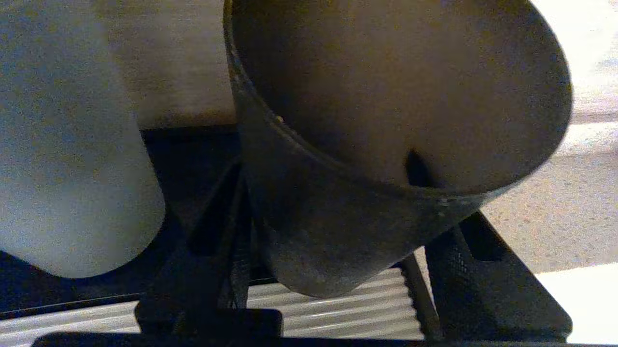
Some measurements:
The frosted pale cup at (x=72, y=144) is how far from the camera? No need to be exact. 93 millimeters.
What depth does the camera see the spot at pixel (x=119, y=102) at? No need to be exact. 110 millimeters.
Which of these is closer to the viewer: the spot at pixel (x=24, y=307) or the spot at pixel (x=78, y=175)? The spot at pixel (x=78, y=175).
Give an estimate of the distance between the spot at pixel (x=119, y=102) and the frosted pale cup at (x=72, y=144). No need to be exact. 24 millimeters.
Ranking the spot at pixel (x=562, y=166) and the spot at pixel (x=156, y=73) by distance from the camera, which comes out farther? The spot at pixel (x=562, y=166).
Is the spot at pixel (x=19, y=208) further back in the scene than the spot at pixel (x=584, y=58)? Nope.
